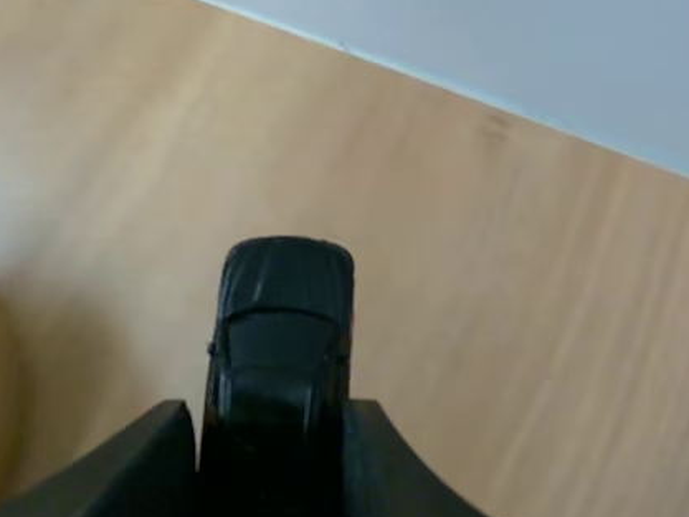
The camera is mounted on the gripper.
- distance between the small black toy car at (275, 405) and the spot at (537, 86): 0.169 meters
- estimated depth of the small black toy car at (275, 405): 0.110 meters
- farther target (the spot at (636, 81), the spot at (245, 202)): the spot at (245, 202)
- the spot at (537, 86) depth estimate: 0.230 meters
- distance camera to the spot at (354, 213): 0.243 meters
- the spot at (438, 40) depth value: 0.235 meters
